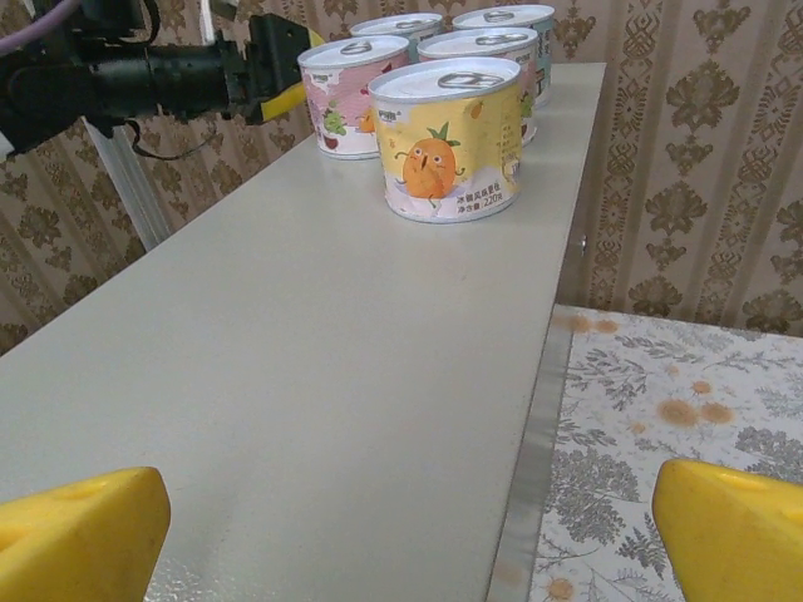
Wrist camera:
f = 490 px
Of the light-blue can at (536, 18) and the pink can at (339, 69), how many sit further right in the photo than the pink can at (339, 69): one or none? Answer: One.
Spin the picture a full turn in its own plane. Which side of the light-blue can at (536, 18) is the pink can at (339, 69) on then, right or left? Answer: Left.
